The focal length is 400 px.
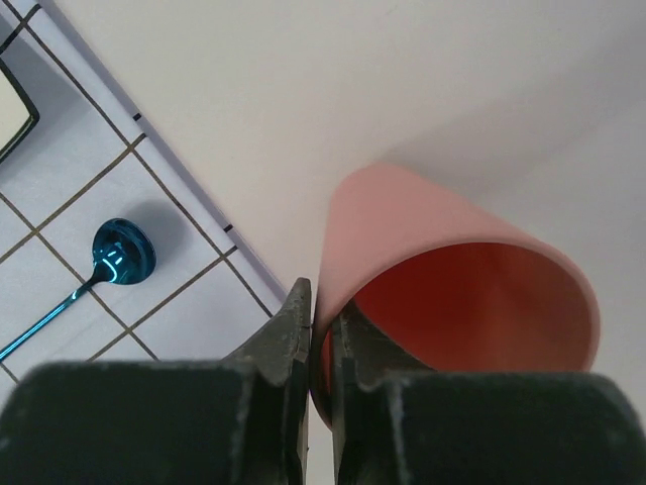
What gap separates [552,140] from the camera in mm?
241

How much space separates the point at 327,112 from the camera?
0.762 ft

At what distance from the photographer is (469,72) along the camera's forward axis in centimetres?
23.1

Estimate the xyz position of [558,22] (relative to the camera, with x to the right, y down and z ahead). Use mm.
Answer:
(135, -128, 227)

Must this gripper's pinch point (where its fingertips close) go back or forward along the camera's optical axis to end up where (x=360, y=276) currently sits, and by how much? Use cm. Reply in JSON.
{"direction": "back", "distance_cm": 3.9}

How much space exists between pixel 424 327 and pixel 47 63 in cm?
24.8

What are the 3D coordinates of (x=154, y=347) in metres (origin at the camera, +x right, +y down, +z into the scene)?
(-0.114, 0.069, 0.260)

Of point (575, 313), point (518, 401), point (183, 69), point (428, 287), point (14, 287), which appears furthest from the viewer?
point (14, 287)

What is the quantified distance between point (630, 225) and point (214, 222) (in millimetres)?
268

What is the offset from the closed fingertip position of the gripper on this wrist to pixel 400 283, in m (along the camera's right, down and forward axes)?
(0.039, 0.004, 0.050)

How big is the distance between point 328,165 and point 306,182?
0.02 metres

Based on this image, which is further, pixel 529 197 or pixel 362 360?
pixel 529 197

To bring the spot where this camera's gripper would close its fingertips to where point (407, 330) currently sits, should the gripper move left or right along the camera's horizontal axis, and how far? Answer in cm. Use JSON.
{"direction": "right", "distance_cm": 3.9}

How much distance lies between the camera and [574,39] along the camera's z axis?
0.23 m

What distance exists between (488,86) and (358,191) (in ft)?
0.34

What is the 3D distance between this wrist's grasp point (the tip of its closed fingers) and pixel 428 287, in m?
0.07

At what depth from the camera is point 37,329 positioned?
0.25 m

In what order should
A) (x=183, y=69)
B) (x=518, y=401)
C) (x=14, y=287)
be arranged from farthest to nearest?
(x=14, y=287) → (x=183, y=69) → (x=518, y=401)

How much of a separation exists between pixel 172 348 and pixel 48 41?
19.3 cm

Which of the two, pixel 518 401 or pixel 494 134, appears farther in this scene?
pixel 494 134

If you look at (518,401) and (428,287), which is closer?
(518,401)

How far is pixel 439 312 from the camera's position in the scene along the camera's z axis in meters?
0.18

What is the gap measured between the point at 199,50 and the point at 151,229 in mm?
109

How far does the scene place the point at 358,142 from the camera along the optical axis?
9.31 inches

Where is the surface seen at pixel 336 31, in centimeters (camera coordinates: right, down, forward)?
(0.6, -12.0, 22.3)

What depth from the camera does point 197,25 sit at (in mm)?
220

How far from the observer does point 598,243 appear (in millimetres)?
257
